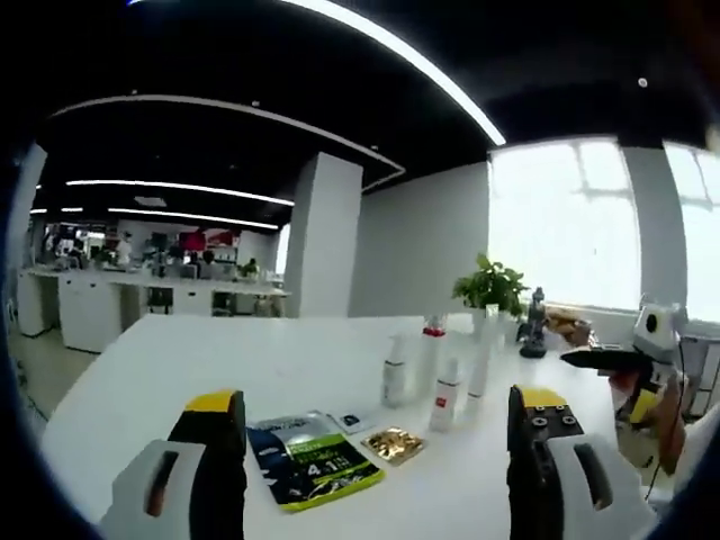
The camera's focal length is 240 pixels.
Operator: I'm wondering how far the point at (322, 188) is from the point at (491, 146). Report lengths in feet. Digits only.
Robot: 7.0
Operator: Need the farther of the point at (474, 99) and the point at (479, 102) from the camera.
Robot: point at (479, 102)
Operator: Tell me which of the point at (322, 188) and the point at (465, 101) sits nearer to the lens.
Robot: point at (465, 101)
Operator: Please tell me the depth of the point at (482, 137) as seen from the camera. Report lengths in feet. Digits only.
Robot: 7.1
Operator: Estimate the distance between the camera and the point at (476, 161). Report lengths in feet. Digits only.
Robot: 7.8
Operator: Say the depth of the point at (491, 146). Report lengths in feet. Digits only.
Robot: 7.2
